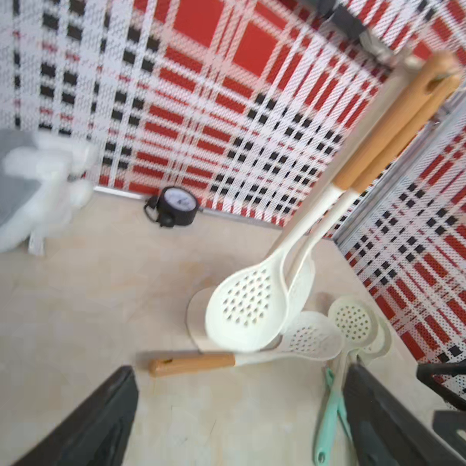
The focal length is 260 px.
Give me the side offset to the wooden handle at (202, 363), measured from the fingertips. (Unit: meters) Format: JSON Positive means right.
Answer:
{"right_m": -0.05}
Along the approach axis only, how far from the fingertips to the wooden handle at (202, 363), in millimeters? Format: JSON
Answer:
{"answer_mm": 177}
